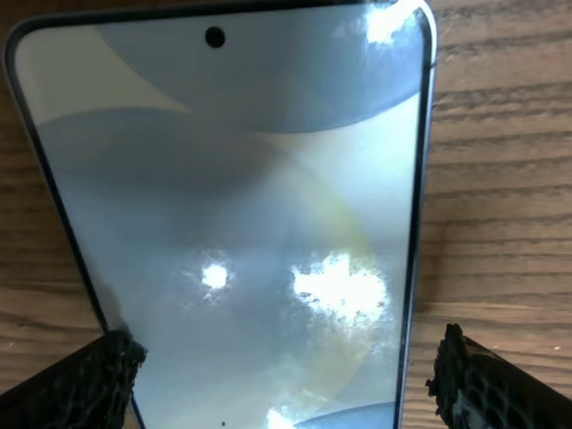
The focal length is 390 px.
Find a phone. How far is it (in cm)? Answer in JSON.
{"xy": [225, 118], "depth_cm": 7.2}
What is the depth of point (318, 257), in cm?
8.6
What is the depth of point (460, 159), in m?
0.087
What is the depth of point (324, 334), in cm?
9.6
